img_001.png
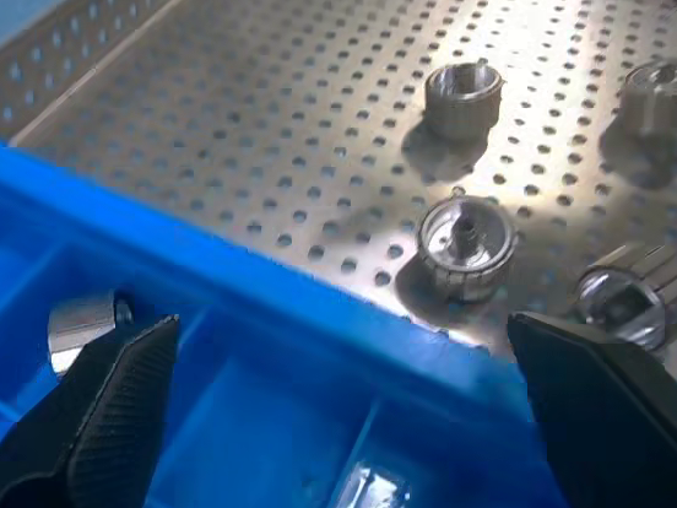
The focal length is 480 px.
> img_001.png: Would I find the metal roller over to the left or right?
Right.
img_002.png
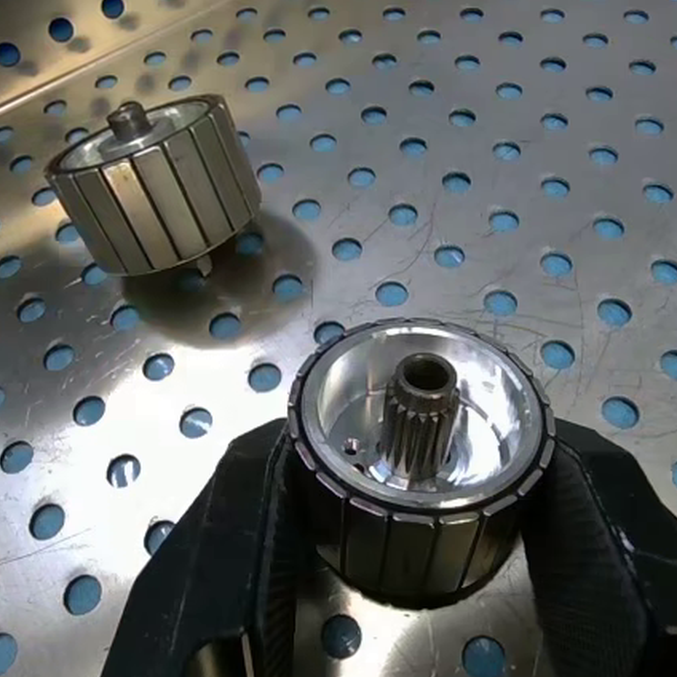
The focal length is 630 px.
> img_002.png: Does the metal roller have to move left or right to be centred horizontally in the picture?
Right.
